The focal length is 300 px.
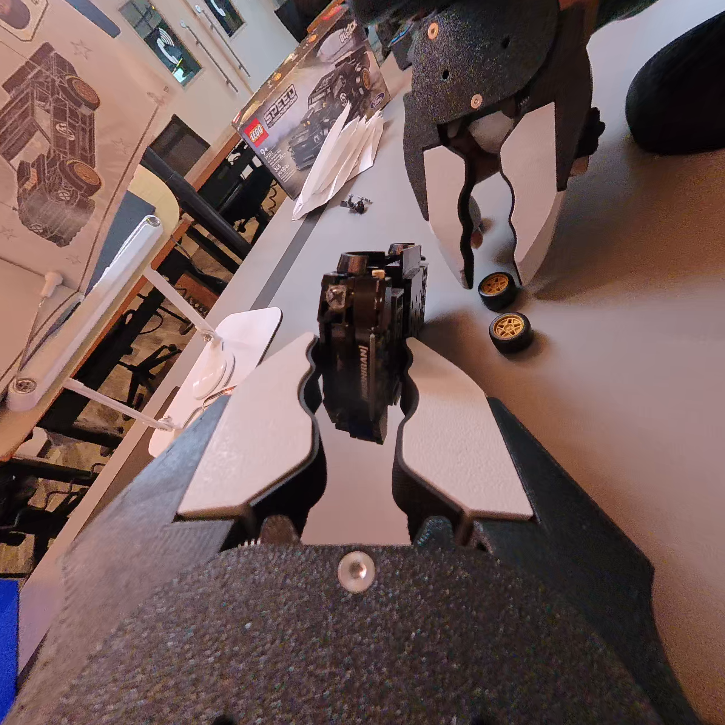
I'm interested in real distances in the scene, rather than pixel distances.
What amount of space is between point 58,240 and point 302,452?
305 mm

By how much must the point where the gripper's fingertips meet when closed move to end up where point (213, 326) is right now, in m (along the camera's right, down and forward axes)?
(-0.254, -0.053, 0.377)

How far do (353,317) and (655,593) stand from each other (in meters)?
0.15

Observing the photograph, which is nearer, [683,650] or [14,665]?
[683,650]

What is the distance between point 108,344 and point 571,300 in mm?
1759

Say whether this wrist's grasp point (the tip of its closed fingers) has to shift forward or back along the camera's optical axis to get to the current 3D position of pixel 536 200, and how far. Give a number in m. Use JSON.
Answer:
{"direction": "forward", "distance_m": 0.026}

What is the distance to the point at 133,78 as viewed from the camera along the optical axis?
22.7cm

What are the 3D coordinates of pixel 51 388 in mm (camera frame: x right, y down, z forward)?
(-251, 21, 245)

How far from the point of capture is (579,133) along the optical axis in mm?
148

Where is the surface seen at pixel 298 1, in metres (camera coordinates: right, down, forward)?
(-0.535, -3.003, 2.529)

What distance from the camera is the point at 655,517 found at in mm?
126

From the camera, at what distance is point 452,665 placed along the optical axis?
40 mm

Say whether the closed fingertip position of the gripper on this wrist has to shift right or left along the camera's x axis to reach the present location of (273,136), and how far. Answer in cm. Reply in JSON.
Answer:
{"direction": "left", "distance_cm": 15.3}

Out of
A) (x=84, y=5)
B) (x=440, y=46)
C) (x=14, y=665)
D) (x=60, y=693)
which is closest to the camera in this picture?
(x=60, y=693)

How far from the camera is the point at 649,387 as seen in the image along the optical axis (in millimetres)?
148

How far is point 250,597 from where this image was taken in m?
0.05

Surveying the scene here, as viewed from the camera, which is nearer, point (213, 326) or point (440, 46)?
point (440, 46)

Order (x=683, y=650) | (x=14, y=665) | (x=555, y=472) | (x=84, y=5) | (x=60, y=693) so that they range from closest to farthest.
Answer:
(x=60, y=693), (x=555, y=472), (x=683, y=650), (x=14, y=665), (x=84, y=5)

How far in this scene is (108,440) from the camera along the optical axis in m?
1.62

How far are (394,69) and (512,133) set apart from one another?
2.545ft

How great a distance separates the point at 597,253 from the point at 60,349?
1.301ft

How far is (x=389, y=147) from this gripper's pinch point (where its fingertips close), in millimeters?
465

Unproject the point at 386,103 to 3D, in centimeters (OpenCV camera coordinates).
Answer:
(4.6, -49.6, 58.2)

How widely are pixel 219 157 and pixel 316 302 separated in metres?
1.67

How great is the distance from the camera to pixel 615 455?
0.469 ft

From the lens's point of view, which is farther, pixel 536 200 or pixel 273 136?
pixel 273 136

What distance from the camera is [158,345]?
3.04m
